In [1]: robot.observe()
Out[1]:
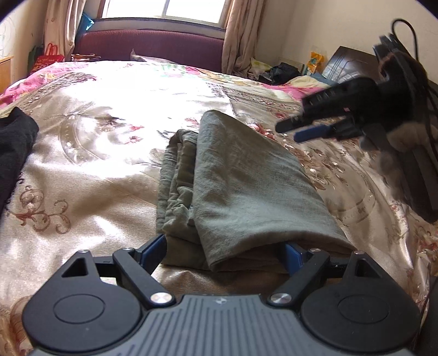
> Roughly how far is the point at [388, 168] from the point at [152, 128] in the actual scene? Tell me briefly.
Approximately 34.3 cm.
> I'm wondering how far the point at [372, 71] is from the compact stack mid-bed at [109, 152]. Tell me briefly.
They're about 157.9 cm apart.
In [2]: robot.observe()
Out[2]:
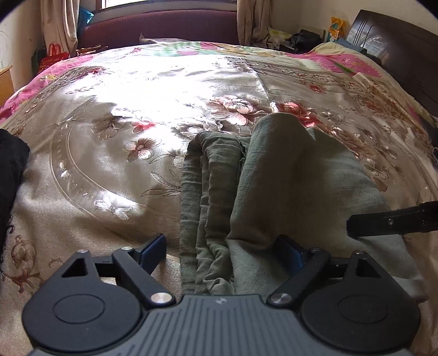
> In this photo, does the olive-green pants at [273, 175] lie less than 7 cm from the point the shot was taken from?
no
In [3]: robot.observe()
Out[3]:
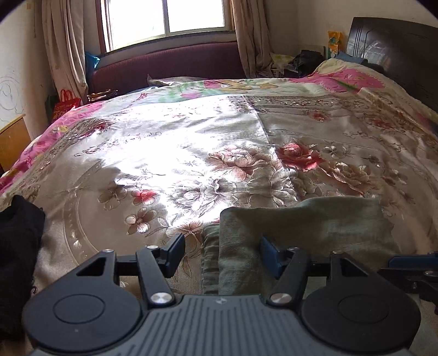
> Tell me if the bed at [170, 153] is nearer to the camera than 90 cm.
yes
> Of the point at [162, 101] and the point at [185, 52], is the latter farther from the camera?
yes
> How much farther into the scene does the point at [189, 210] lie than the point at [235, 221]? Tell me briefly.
That's about 9.1 cm.
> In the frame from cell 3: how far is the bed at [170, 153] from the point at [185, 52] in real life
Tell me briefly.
approx 183.1 cm
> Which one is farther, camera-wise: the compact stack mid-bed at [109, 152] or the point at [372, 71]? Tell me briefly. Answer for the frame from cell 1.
It's the point at [372, 71].
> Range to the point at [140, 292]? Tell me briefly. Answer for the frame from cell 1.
I'd estimate 6.2 cm.
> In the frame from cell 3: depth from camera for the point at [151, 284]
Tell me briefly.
About 6.7 cm from the camera.
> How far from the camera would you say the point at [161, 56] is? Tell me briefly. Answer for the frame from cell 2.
Depth: 62.4 cm.
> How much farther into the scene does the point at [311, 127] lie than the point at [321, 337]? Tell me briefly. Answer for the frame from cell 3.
By about 43.6 cm.
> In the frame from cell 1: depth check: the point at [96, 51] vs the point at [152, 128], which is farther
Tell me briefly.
The point at [96, 51] is the more distant one.
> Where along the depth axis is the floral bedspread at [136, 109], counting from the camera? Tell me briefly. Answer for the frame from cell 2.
About 27.5 cm from the camera.
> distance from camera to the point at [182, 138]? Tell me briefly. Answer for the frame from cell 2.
Close to 22.8 cm.
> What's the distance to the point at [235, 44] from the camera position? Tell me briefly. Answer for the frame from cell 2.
Estimated at 164.3 cm.
